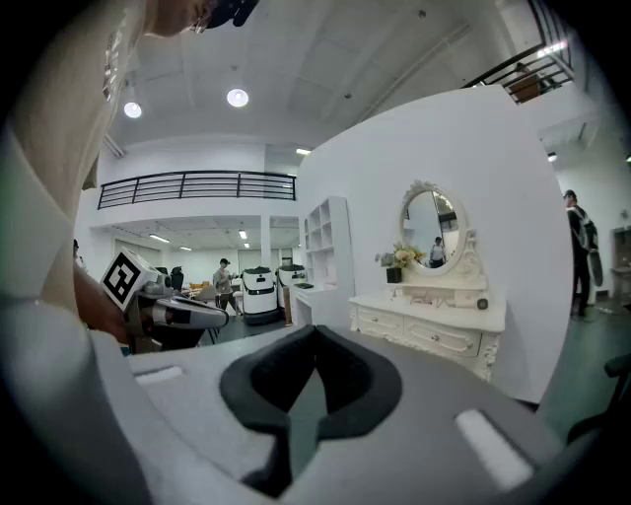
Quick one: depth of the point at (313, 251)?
~2.39 m.
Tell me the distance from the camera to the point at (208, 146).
~3.51 m.
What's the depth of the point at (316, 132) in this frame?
~4.29 m.
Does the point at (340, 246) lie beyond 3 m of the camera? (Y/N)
N.
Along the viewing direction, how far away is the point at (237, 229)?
~4.74 m.
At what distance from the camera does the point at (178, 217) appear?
~2.99 m.
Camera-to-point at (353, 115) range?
~3.97 m.
